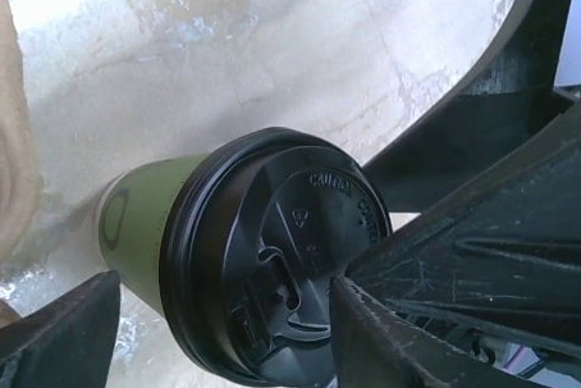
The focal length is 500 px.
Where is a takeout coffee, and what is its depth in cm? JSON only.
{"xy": [216, 256], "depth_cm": 14.3}
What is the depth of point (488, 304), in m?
0.141
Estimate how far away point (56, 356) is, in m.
0.097
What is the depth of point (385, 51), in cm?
36.3
